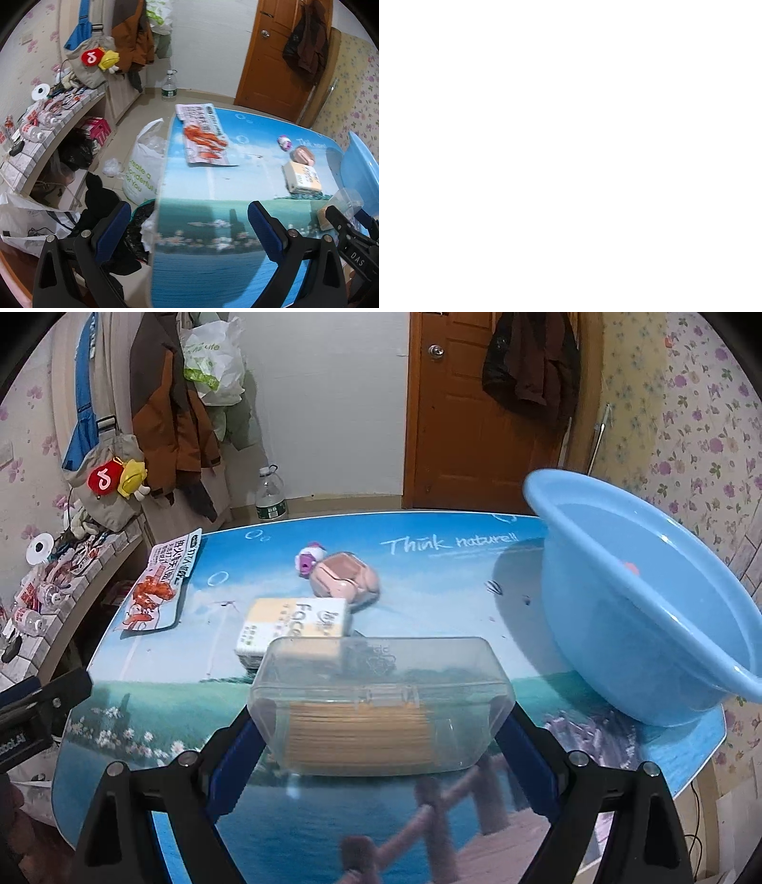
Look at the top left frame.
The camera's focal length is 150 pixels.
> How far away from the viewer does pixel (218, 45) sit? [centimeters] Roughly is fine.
102
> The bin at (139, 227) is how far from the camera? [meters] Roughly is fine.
0.45
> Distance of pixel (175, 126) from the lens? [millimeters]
238
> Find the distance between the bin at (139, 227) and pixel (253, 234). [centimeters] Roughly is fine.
43
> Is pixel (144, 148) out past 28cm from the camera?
yep
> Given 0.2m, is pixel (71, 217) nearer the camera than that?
nope
